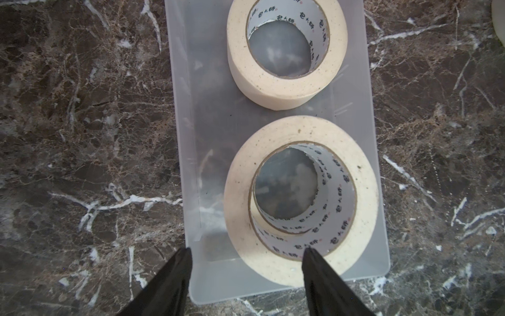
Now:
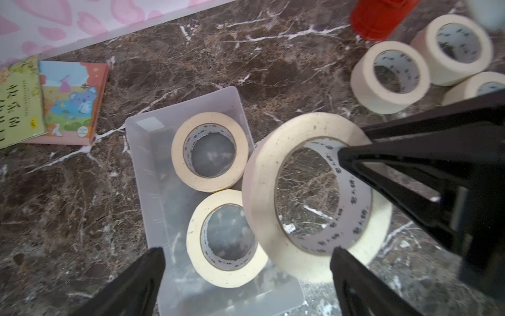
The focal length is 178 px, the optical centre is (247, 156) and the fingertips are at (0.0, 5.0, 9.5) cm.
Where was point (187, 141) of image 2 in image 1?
[251, 15]
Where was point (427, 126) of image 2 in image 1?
out of view
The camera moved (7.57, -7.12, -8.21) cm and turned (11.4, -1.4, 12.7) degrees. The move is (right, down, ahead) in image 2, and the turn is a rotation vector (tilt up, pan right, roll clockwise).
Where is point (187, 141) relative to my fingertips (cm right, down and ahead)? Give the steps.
Same point in image 1: (251, 15)
Lens distortion: small
With the camera's turn undone = (251, 15) rotated by (-11.4, 1.4, -12.7) degrees = (231, 67)
Parallax in y = 67 − 141 = -74 px
Pixels from centre = 67 − 156 = -89 px
Depth = (focal length × move down − pixels from centre × move ahead) ÷ parallax = (178 × (-7.12) − (-89) × (-8.21)) ÷ (-74) = (-1267.36 − 730.69) ÷ (-74) = -1998.05 ÷ (-74) = 27.0 cm
Right of the camera = (x − centre x) × depth ÷ focal length = (187 − 247) × 27.0 ÷ 178 = -9.1 cm
Down from the camera = (y − centre y) × depth ÷ focal length = (141 − 156) × 27.0 ÷ 178 = -2.3 cm
From the fingertips = (right, down, depth) − fingertips = (-9.1, -2.3, 27.0) − (0.0, 5.0, 9.5) = (-9.1, -7.3, 17.5) cm
Would the fingertips close on that exact spot? no
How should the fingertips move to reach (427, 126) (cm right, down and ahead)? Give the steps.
Same point in image 1: out of view, so can't triangulate
Estimated depth ≈ 10.7 cm
Right of the camera = (x − centre x) × depth ÷ focal length = (427 − 247) × 10.7 ÷ 178 = 10.8 cm
Down from the camera = (y − centre y) × depth ÷ focal length = (126 − 156) × 10.7 ÷ 178 = -1.8 cm
From the fingertips = (right, down, depth) − fingertips = (10.8, -1.8, 10.7) − (0.0, 5.0, 9.5) = (10.8, -6.8, 1.2) cm
Would the fingertips close on that exact spot? no
